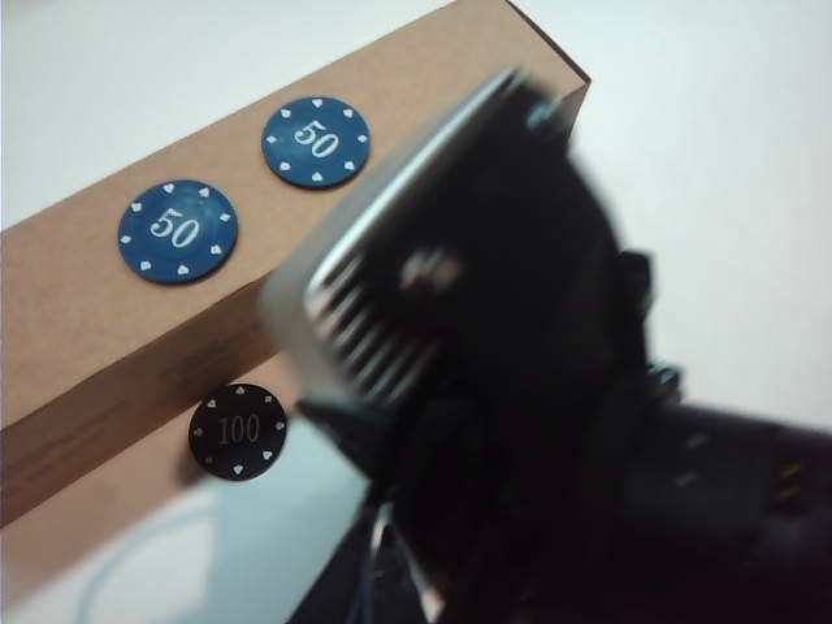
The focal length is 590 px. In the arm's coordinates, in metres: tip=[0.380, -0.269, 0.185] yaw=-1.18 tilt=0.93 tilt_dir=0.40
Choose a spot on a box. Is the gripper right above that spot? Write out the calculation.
Box: at (111, 351)
Spot straight below the gripper: (402, 567)
Error right in the picture ~ -0.092 m
Error up in the picture ~ 0.060 m
Picture right, in the arm's axes = (cos(yaw), sin(yaw)) = (cos(-1.18), sin(-1.18)) = (0.381, -0.925)
Picture up, in the arm's axes = (-sin(yaw), cos(yaw)) = (0.925, 0.381)
Move = error right * picture right + error up * picture up = -0.092 * (0.381, -0.925) + 0.060 * (0.925, 0.381) = (0.020, 0.108) m
Goal = tip + move = (0.380, -0.269) + (0.020, 0.108) = (0.400, -0.161) m
Length of the move = sqrt(0.020**2 + 0.108**2) = 0.110 m
Lined up (within 0.02 m)? 0.110 >= 0.02, so no
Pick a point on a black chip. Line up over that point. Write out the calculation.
Black chip: at (238, 425)
Spot straight below the gripper: (402, 567)
Error right in the picture ~ -0.071 m
Error up in the picture ~ 0.052 m
Picture right, in the arm's axes = (cos(yaw), sin(yaw)) = (cos(-1.18), sin(-1.18)) = (0.381, -0.925)
Picture up, in the arm's axes = (-sin(yaw), cos(yaw)) = (0.925, 0.381)
Move = error right * picture right + error up * picture up = -0.071 * (0.381, -0.925) + 0.052 * (0.925, 0.381) = (0.021, 0.085) m
Goal = tip + move = (0.380, -0.269) + (0.021, 0.085) = (0.401, -0.184) m
Length of the move = sqrt(0.021**2 + 0.085**2) = 0.088 m
Lined up to begin with (within 0.02 m)? 0.088 >= 0.02, so no
